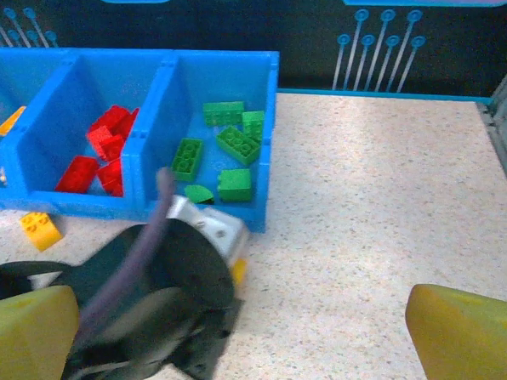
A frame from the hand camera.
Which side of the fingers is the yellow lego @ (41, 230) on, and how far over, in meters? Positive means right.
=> -0.25
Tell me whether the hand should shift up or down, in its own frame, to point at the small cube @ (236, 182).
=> down
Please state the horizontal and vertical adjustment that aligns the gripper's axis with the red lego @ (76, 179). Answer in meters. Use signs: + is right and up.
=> -0.22, -0.13
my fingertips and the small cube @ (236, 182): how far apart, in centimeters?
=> 34
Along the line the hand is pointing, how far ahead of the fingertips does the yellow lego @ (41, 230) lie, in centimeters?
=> 28
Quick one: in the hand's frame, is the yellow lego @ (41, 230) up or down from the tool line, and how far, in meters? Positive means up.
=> -0.17
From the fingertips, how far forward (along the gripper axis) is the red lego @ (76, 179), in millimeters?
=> 343
